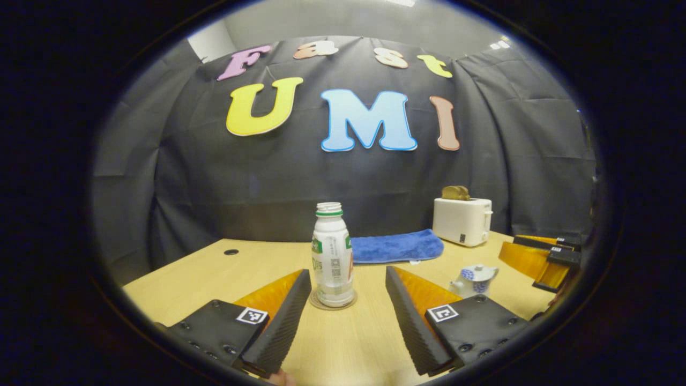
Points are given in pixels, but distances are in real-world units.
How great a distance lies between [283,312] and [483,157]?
98.5 centimetres

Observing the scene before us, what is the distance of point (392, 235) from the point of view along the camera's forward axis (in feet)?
1.92

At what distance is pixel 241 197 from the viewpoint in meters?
0.59

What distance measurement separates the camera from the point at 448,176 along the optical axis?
2.072 ft

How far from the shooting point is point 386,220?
621 mm

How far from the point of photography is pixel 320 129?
595 mm

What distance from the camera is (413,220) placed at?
0.63 meters

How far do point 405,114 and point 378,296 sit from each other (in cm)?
72.6

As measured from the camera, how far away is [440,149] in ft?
2.06

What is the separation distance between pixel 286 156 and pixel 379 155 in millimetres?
346

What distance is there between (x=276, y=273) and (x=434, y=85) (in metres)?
1.13

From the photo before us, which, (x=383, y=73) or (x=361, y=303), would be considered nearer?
(x=361, y=303)

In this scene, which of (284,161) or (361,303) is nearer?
(361,303)

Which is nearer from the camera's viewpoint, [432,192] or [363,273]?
[363,273]

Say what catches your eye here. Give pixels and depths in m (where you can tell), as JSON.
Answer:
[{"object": "white water bottle", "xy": [332, 254]}, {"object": "round coaster", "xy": [332, 308], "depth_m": 0.243}, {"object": "teapot", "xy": [474, 278]}]

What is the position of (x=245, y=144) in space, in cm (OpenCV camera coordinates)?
(-39.9, -23.9, 58.0)

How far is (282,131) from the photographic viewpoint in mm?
588

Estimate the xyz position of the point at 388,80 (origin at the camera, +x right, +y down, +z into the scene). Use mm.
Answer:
(204, -617, 606)
